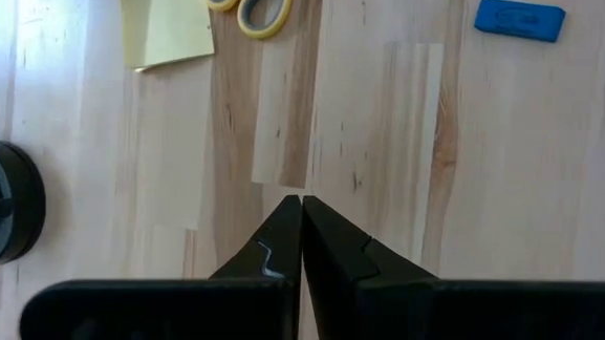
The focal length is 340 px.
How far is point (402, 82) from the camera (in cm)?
23.9
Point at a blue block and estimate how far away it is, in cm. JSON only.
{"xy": [526, 20], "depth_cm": 21.3}
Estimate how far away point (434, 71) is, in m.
0.23
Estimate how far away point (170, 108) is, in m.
0.29
